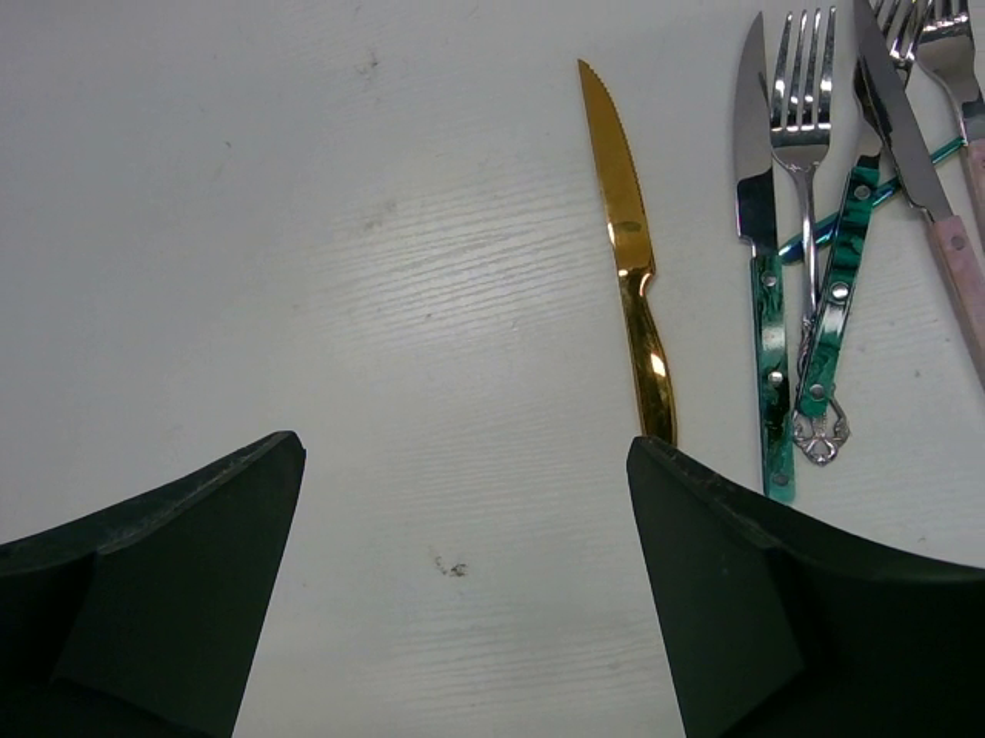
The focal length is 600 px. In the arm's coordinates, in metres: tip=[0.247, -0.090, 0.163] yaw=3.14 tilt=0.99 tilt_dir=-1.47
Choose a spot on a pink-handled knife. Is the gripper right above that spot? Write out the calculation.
Pink-handled knife: pixel (944, 216)
Going straight down, the gripper lands at: (525, 443)
Gap right in the picture ≈ 0.189 m
Gap up in the picture ≈ 0.101 m
Picture right, in the arm's axes = (cos(yaw), sin(yaw)) = (cos(3.14), sin(3.14)) = (-1.000, 0.002)
Picture up, in the arm's axes = (-sin(yaw), cos(yaw)) = (-0.002, -1.000)
Move = gap right × picture right + gap up × picture up = 0.189 × (-1.000, 0.002) + 0.101 × (-0.002, -1.000) = (-0.189, -0.101) m
New position = tip + move = (0.247, -0.090) + (-0.189, -0.101) = (0.058, -0.191) m
Length of the move = √((-0.189)² + (-0.101)²) = 0.214 m
Lined up (within 0.02 m)? 0.214 ≥ 0.02, so no
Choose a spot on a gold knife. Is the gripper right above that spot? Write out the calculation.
Gold knife: pixel (633, 262)
Going straight down, the gripper lands at: (525, 443)
Gap right in the picture ≈ 0.054 m
Gap up in the picture ≈ 0.088 m
Picture right, in the arm's axes = (cos(yaw), sin(yaw)) = (cos(3.14), sin(3.14)) = (-1.000, 0.002)
Picture up, in the arm's axes = (-sin(yaw), cos(yaw)) = (-0.002, -1.000)
Move = gap right × picture right + gap up × picture up = 0.054 × (-1.000, 0.002) + 0.088 × (-0.002, -1.000) = (-0.054, -0.088) m
New position = tip + move = (0.247, -0.090) + (-0.054, -0.088) = (0.193, -0.178) m
Length of the move = √((-0.054)² + (-0.088)²) = 0.103 m
Lined up (within 0.02 m)? 0.103 ≥ 0.02, so no
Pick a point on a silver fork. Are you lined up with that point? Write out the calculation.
Silver fork: pixel (804, 185)
Going straight down, the gripper lands at: (525, 443)
Gap right in the picture ≈ 0.133 m
Gap up in the picture ≈ 0.120 m
Picture right, in the arm's axes = (cos(yaw), sin(yaw)) = (cos(3.14), sin(3.14)) = (-1.000, 0.002)
Picture up, in the arm's axes = (-sin(yaw), cos(yaw)) = (-0.002, -1.000)
Move = gap right × picture right + gap up × picture up = 0.133 × (-1.000, 0.002) + 0.120 × (-0.002, -1.000) = (-0.133, -0.120) m
New position = tip + move = (0.247, -0.090) + (-0.133, -0.120) = (0.114, -0.210) m
Length of the move = √((-0.133)² + (-0.120)²) = 0.179 m
Lined up (within 0.02 m)? 0.179 ≥ 0.02, so no
